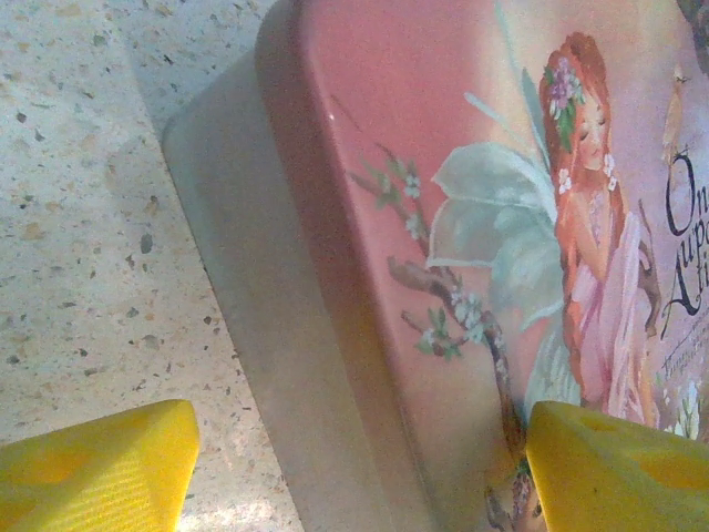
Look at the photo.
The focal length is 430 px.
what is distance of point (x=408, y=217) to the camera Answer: 0.069 metres
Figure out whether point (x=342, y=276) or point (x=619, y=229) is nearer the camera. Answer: point (x=342, y=276)
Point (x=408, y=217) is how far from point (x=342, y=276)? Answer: 0.014 metres
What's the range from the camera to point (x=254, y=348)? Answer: 0.123 metres
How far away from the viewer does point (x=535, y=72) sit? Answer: 0.088 metres
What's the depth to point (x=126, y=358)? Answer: 0.121 metres
